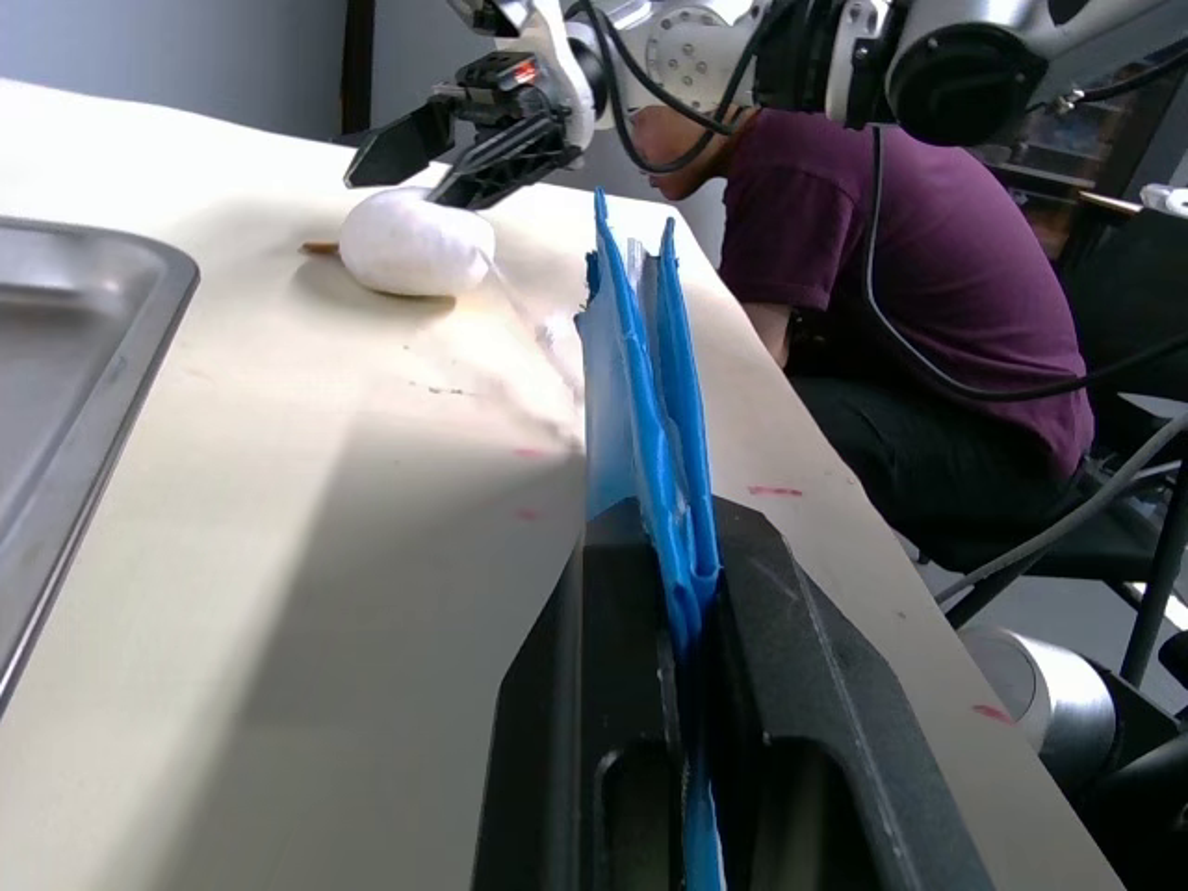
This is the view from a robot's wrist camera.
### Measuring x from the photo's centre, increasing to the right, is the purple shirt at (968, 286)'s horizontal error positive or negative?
Positive.

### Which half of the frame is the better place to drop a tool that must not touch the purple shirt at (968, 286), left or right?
Left.

